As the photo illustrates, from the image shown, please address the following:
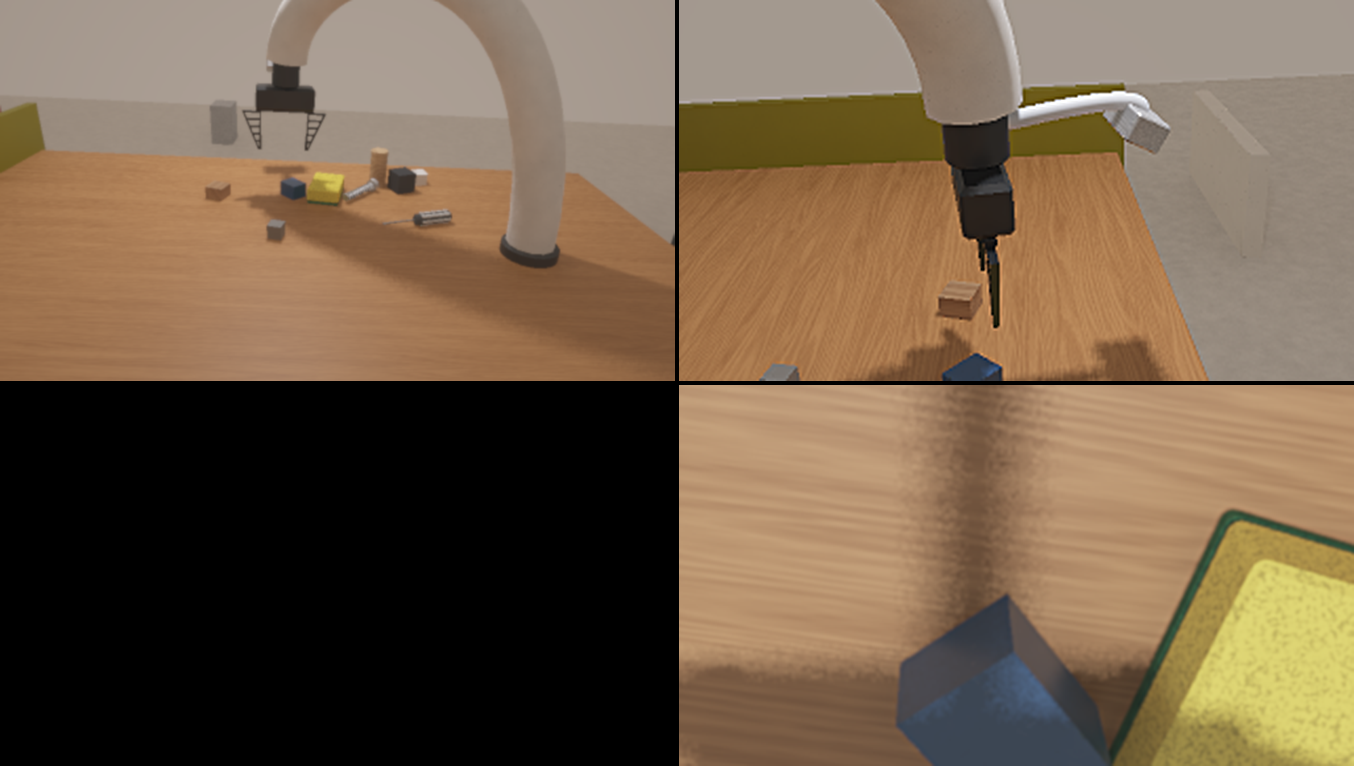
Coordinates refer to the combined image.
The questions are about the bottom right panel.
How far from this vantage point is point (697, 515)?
0.755 ft

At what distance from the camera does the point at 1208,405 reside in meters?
0.23

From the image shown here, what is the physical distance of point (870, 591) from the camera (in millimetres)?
242

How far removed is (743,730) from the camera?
257 millimetres

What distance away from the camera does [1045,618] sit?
0.25 m

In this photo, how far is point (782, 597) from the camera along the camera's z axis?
0.791ft

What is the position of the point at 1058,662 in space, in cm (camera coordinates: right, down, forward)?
(1.0, 2.1, 24.9)

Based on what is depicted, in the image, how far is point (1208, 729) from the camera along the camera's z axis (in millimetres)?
229

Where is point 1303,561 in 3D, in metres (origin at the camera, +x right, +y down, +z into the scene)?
(0.060, -0.003, 0.220)

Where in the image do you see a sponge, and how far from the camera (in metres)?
(1286, 714), 0.228 metres

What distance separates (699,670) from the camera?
0.815ft
